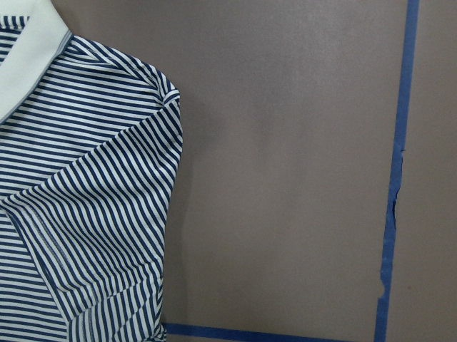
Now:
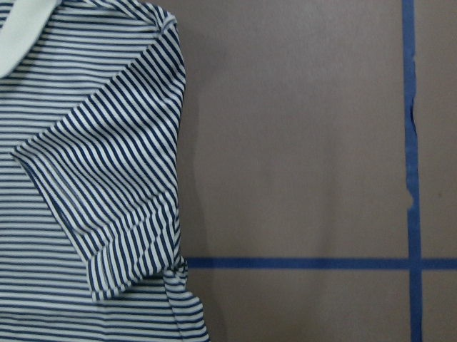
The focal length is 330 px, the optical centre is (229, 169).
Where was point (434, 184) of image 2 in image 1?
[406, 276]
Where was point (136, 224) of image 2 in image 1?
[119, 291]
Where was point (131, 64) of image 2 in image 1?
[129, 129]
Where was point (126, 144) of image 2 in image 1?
[117, 209]
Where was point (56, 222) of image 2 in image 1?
[39, 275]
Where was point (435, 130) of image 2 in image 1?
[413, 226]
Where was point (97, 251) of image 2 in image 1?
[79, 312]
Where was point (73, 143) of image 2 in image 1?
[63, 200]
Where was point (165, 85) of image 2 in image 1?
[161, 154]
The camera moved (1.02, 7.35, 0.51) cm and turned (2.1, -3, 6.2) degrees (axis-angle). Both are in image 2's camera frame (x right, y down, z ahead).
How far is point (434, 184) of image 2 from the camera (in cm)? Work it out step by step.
Match in image 1: (406, 276)
Lens distortion: small
Without the rotation = (406, 276) rotated by (-2.1, 3, -6.2) degrees = (443, 271)
Shift in y = 271 − 184 = 87 px
Pixels from centre = 271 − 169 = 102 px
Depth = (focal length × move down − pixels from centre × move ahead) ÷ shift = (330 × 7.35 − 102 × 0.51) ÷ 87 = (2425.5 − 52.02) ÷ 87 = 2373.48 ÷ 87 = 27.3 cm
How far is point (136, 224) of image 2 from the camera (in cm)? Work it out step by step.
Match in image 1: (119, 291)
Lens distortion: small
Without the rotation = (119, 291) rotated by (-2.1, 3, -6.2) degrees = (151, 313)
Shift in y = 313 − 224 = 89 px
Pixels from centre = 313 − 169 = 144 px
Depth = (focal length × move down − pixels from centre × move ahead) ÷ shift = (330 × 7.35 − 144 × 0.51) ÷ 89 = (2425.5 − 73.44) ÷ 89 = 2352.06 ÷ 89 = 26.4 cm
